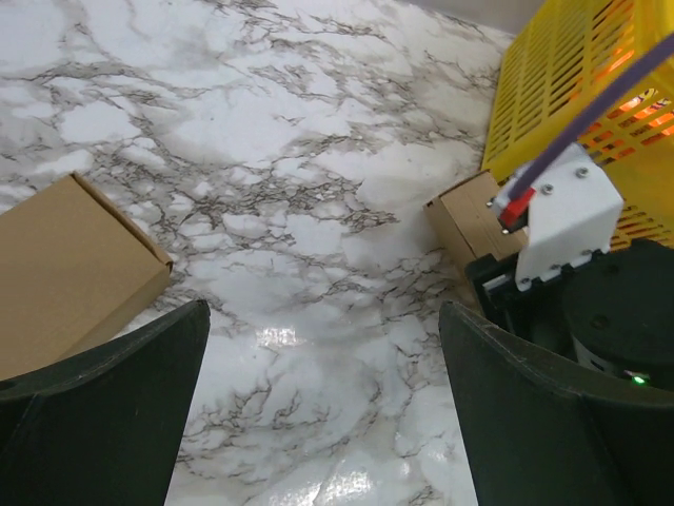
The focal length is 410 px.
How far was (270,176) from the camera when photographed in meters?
0.40

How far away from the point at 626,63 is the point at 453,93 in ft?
0.80

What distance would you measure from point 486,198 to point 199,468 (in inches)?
13.03

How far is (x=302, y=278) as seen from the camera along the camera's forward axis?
1.247ft

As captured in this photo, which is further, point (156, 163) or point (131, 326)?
point (156, 163)

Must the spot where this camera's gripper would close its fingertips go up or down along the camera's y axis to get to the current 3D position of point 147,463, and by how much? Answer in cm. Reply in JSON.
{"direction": "down", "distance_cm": 3.3}

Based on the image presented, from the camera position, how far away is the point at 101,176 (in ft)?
1.09

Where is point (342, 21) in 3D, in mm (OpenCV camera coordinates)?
(4, -289, 501)

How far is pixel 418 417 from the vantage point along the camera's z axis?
1.274 ft

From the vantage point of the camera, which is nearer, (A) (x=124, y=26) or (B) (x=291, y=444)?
(B) (x=291, y=444)

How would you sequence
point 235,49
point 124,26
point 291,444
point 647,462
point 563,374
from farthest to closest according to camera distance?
point 235,49
point 124,26
point 291,444
point 563,374
point 647,462

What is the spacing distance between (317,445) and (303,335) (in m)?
0.09

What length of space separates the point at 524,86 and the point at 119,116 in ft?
1.45

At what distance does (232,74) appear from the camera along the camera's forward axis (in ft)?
1.35

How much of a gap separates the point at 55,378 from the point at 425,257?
0.40 metres

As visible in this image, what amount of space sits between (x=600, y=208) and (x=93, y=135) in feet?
1.22

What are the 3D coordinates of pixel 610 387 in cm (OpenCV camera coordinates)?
(4.8, 2.3, 7.3)

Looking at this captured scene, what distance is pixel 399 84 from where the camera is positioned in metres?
0.51

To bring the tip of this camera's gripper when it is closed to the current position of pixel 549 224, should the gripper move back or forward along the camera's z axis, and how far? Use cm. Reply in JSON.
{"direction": "forward", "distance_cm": 7.2}

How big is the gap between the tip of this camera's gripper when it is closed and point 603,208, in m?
0.17

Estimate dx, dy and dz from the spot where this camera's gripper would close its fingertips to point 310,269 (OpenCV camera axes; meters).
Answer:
(-0.021, -0.008, 0.237)

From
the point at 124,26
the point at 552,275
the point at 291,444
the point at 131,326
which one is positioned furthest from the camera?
the point at 124,26

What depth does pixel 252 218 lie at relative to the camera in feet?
1.24

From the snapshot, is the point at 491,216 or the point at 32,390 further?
the point at 491,216

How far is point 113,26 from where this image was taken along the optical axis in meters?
0.37

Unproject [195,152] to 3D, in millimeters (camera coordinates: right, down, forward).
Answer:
(-131, -96, 372)

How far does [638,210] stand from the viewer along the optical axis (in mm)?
451
